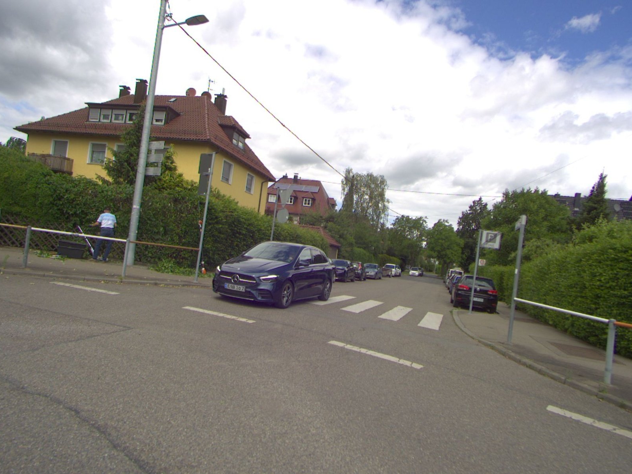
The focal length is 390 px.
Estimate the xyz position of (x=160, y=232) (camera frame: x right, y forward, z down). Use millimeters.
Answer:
(-5367, 13321, -162)

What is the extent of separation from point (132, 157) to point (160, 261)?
6605 mm

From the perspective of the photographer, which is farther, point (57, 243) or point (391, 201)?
point (391, 201)

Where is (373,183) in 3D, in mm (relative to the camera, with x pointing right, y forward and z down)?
(8946, 61043, -8018)

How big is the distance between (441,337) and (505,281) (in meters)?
16.0

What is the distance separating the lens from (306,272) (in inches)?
392

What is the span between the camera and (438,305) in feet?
55.8

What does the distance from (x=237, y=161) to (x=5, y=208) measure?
17.7m

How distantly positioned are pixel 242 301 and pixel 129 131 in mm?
12665

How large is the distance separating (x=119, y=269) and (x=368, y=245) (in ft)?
133

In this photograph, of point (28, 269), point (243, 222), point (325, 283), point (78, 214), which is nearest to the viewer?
point (28, 269)

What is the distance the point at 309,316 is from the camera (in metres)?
8.44

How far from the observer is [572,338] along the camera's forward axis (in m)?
10.8

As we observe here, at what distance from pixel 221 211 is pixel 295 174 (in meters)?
43.4

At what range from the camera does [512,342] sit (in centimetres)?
851

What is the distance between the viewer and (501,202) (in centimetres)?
4047

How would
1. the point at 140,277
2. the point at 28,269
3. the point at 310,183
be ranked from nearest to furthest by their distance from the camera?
the point at 28,269, the point at 140,277, the point at 310,183

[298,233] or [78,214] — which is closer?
[78,214]

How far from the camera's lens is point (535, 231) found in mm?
36531

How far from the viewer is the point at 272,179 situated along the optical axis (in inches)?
1322

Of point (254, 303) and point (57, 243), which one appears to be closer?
point (254, 303)

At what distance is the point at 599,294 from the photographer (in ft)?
31.2

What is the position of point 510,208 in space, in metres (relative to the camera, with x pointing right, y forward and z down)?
(19.39, 39.77, -2.74)
